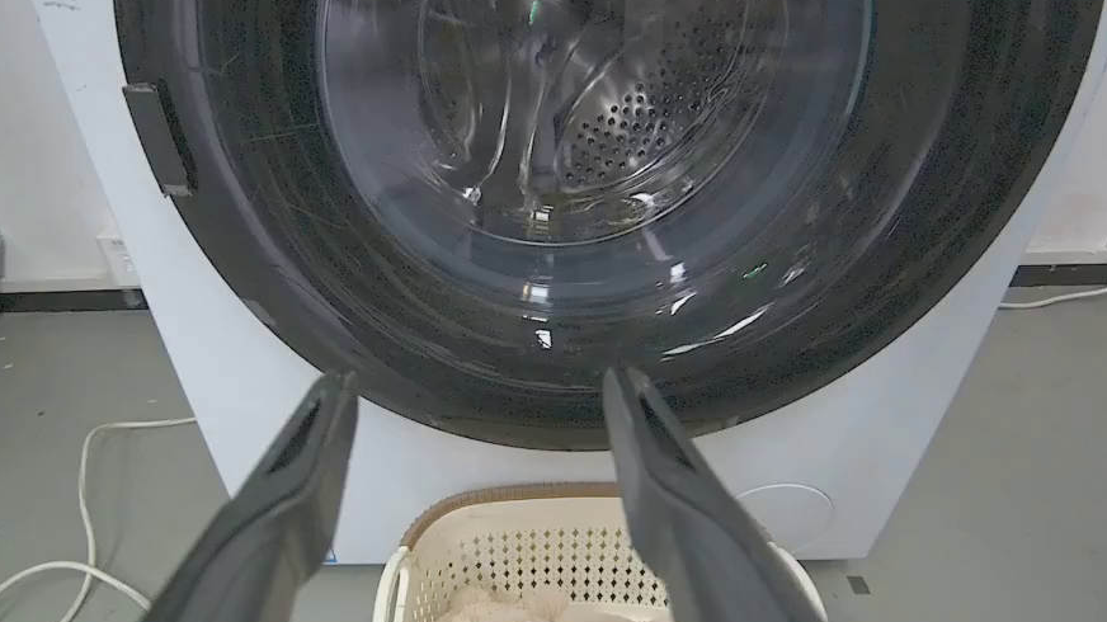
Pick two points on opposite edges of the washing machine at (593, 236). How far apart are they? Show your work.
Actual span ≈ 59.0 cm
Edge pixels: (123, 236), (1028, 236)
Span in pixels = 1028 − 123 = 905 px
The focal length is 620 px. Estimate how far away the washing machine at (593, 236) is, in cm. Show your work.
Depth = focal length × actual span ÷ span in pixels = 620 × 59.0 ÷ 905 = 40.4 cm
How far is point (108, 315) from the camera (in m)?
1.106
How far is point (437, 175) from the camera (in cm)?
41.3
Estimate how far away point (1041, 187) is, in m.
0.368
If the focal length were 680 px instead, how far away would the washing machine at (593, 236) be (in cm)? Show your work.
Depth = focal length × actual span ÷ span in pixels = 680 × 59.0 ÷ 905 = 44.3 cm
